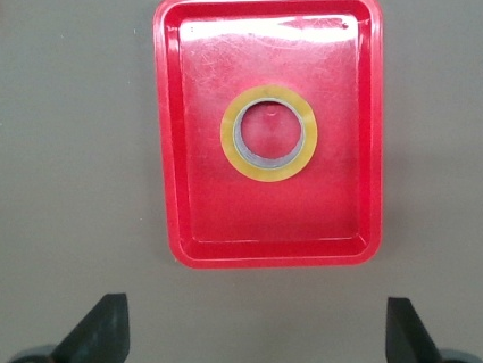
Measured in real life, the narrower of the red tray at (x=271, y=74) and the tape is the tape.
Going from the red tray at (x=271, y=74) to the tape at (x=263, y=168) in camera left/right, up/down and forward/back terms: 0.8 centimetres to the left, 11.5 centimetres down and 3.3 centimetres back.
